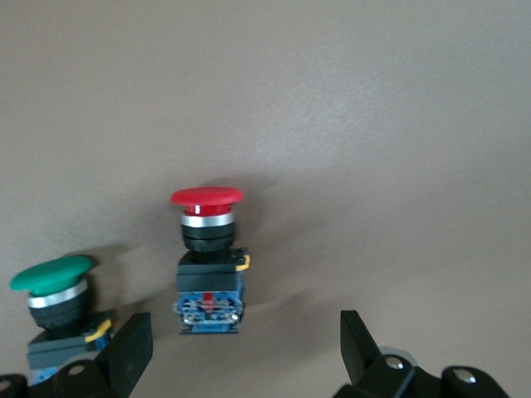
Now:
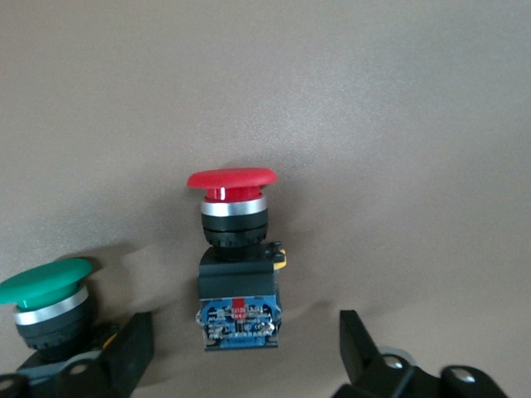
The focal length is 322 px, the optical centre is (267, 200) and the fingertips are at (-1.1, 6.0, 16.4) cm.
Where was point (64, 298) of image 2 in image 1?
[68, 287]
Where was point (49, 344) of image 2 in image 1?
[55, 324]
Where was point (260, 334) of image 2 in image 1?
[224, 322]
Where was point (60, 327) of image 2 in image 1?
[64, 311]
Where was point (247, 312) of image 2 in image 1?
[214, 304]
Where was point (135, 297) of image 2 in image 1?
[127, 289]
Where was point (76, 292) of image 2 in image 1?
[78, 283]
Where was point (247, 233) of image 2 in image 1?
[216, 241]
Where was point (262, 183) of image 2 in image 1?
[231, 202]
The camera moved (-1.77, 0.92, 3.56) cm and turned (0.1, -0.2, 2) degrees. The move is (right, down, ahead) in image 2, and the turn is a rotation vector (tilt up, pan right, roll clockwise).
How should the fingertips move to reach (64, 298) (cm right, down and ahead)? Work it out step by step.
Same point in image 1: (68, 287)
Lens distortion: small
Without the rotation = (68, 287) rotated by (-0.1, 0.2, -2) degrees = (73, 294)
Disparity in x = 73 - 64 = 9 px, too small to triangulate
Depth by eye ≈ 14.5 cm
Right of the camera ≈ -9.3 cm
Down from the camera ≈ 4.5 cm
Offset = (right, down, depth) - fingertips = (-9.3, 4.5, 14.5) - (-1.1, 6.0, 16.4) = (-8.2, -1.5, -1.9) cm
Is that point where the fingertips would close? no
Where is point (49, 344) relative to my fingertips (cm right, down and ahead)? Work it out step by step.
Same point in image 1: (55, 324)
Lens distortion: small
Without the rotation = (55, 324) rotated by (-0.1, 0.2, -2) degrees = (61, 332)
Disparity in x = 61 - 49 = 12 px
Pixels from centre = 61 - 267 = -206 px
Depth = (focal length × move right - pixels from centre × move ahead) / disparity = (322 × (-1.77) - (-206) × 3.56) / 12 = (-569.94 - (-733.36)) / 12 = 163.42 / 12 = 13.6 cm
Right of the camera = (x - centre x) × depth / focal length = (49 - 267) × 13.6 / 322 = -9.2 cm
Down from the camera = (y - centre y) × depth / focal length = (344 - 200) × 13.6 / 322 = 6.1 cm
Offset = (right, down, depth) - fingertips = (-9.2, 6.1, 13.6) - (-1.1, 6.0, 16.4) = (-8.1, 0.1, -2.8) cm
Is that point where the fingertips would close? no
